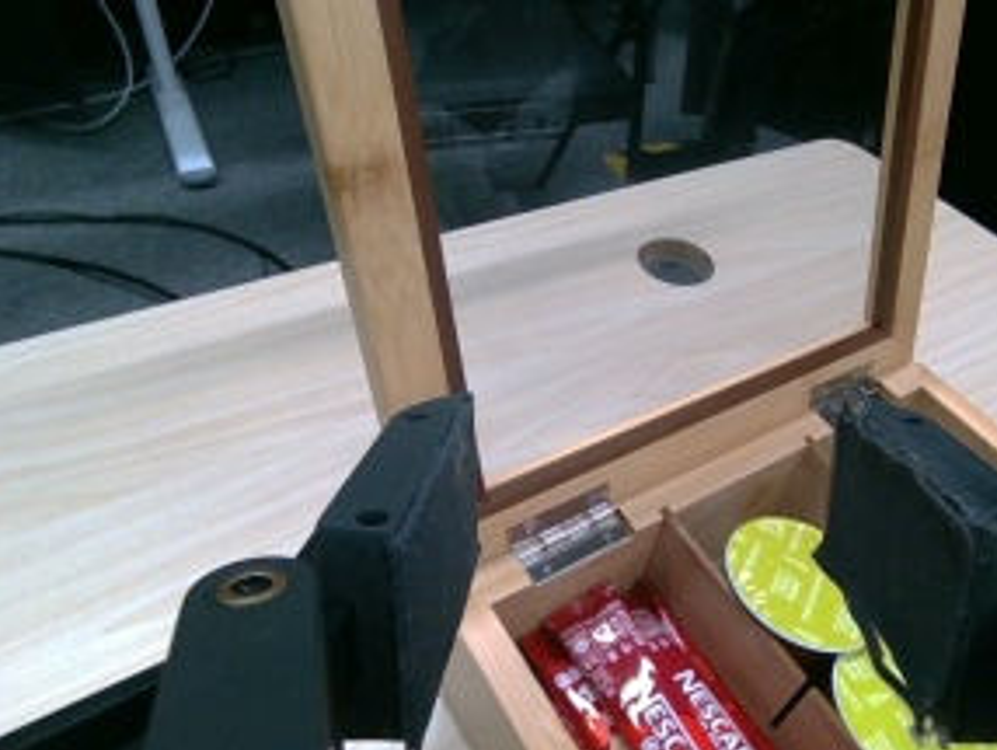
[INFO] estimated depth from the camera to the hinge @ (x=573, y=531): 24.4 centimetres
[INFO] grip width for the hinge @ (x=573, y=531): 1.9 centimetres
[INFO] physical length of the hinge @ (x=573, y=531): 3.6 centimetres
